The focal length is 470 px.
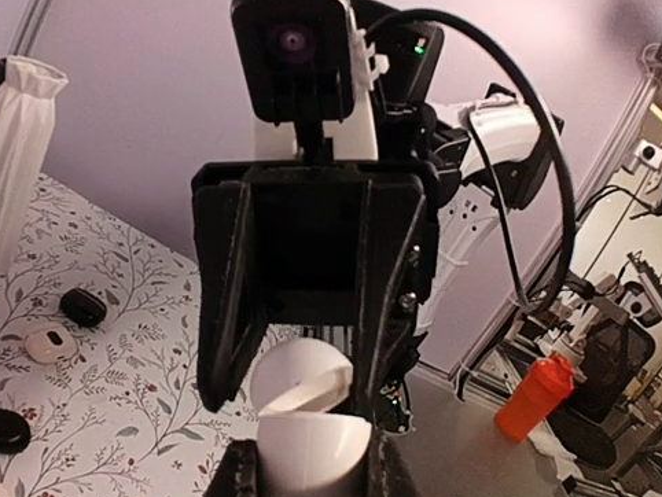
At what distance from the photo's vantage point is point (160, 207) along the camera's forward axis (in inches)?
30.80

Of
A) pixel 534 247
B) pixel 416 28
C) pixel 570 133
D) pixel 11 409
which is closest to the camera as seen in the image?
pixel 416 28

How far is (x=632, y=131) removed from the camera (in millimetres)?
714

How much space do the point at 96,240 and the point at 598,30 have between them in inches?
35.36

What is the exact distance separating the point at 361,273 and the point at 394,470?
7.3cm

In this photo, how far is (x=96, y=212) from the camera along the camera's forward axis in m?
0.707

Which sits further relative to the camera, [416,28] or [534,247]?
[534,247]

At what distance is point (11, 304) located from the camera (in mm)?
426

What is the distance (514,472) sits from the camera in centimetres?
67.8

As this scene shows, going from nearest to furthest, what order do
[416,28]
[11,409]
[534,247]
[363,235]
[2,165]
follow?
[363,235], [416,28], [11,409], [2,165], [534,247]

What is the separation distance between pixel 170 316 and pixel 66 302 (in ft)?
0.497

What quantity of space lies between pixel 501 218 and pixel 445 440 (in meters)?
0.363

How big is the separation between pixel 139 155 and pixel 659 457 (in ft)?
12.555

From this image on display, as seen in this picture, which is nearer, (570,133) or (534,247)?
(570,133)

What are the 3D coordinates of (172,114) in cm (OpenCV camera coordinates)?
(-26.5, -22.3, 73.2)

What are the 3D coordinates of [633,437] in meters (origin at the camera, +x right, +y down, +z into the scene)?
(2.369, 1.498, 2.956)

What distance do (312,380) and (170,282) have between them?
1.973 feet

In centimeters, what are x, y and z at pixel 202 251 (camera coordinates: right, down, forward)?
(-4.3, 0.1, 15.2)

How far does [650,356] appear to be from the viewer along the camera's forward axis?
2.114 meters

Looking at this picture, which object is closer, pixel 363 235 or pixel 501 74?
pixel 363 235

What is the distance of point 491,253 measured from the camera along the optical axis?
2.613ft

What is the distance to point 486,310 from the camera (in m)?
0.831

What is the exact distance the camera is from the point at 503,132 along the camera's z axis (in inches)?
15.59
